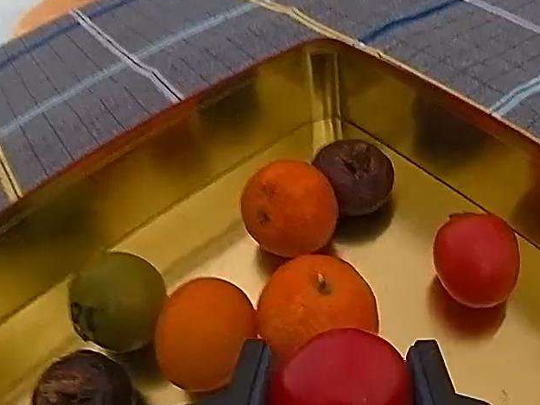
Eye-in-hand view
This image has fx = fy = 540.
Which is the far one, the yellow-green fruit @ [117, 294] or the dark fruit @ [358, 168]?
dark fruit
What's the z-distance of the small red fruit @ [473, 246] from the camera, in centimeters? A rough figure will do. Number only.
18
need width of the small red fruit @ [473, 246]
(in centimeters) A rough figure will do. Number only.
3
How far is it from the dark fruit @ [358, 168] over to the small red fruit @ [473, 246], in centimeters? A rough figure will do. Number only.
6
